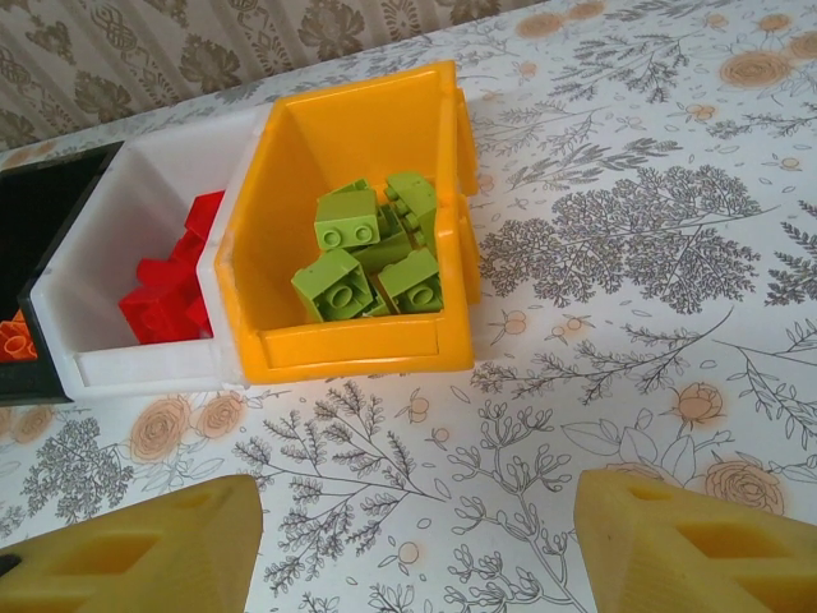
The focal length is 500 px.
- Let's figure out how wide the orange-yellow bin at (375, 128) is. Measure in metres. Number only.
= 0.123
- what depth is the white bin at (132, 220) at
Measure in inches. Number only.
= 13.3
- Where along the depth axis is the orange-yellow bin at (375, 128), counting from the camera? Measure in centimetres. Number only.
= 32.0
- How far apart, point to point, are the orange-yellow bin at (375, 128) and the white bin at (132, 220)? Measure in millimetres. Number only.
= 178
